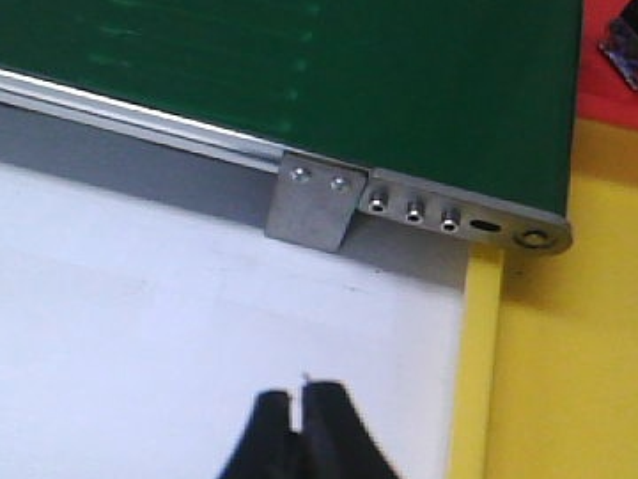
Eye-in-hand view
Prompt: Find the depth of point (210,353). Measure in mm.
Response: ~356 mm

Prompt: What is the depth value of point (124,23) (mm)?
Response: ~336 mm

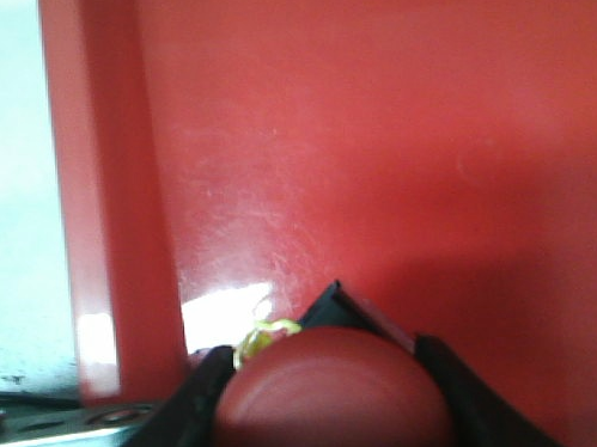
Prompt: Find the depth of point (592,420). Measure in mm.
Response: ~194 mm

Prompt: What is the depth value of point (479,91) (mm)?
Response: ~210 mm

